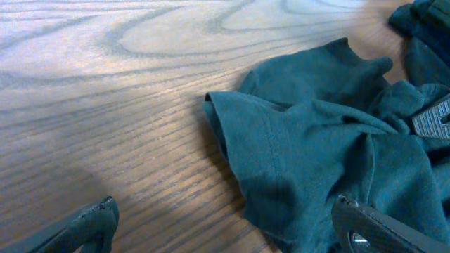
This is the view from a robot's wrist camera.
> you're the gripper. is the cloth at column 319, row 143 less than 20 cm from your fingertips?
yes
